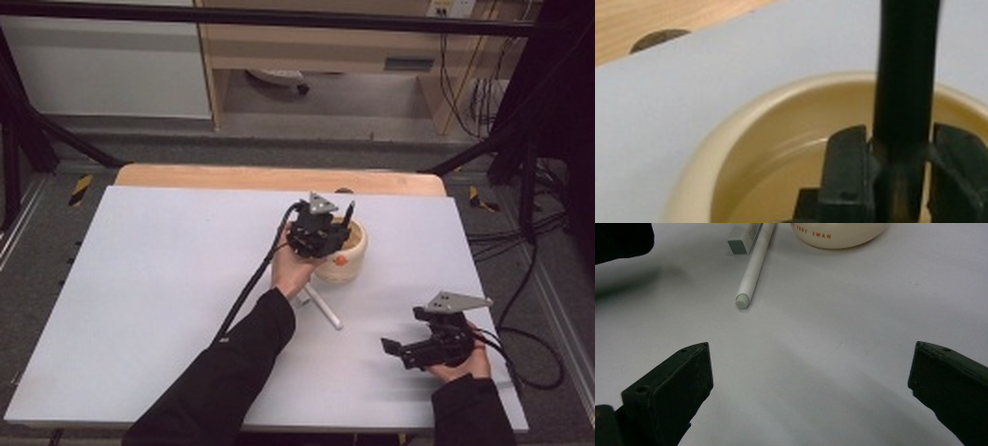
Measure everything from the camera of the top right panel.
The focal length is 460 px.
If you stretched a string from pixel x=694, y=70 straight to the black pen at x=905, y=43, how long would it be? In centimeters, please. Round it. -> Roughly 21 cm.
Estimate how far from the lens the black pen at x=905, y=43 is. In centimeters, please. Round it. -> That's 8 cm.
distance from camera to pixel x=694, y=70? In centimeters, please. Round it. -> Roughly 27 cm from the viewpoint.
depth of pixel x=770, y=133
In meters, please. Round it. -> Approximately 0.12 m.
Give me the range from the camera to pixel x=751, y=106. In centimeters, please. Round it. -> I'd estimate 12 cm.
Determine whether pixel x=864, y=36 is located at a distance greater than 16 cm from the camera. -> yep
